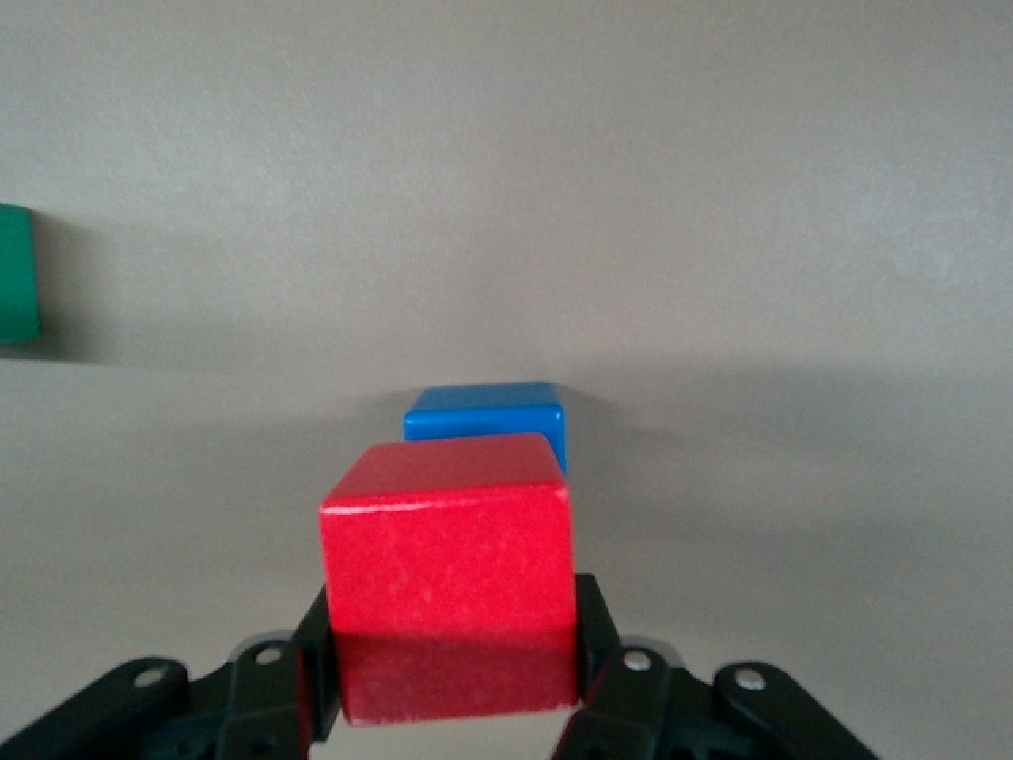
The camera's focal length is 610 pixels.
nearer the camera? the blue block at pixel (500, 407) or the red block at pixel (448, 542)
Between the blue block at pixel (500, 407) and the red block at pixel (448, 542), the one closer to the camera is the red block.
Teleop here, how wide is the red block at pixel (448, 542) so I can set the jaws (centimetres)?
The width across the red block at pixel (448, 542) works out to 4.8 centimeters.
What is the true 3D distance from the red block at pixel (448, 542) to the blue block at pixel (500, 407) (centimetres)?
The blue block at pixel (500, 407) lies at a distance from the red block at pixel (448, 542) of about 7.6 centimeters.
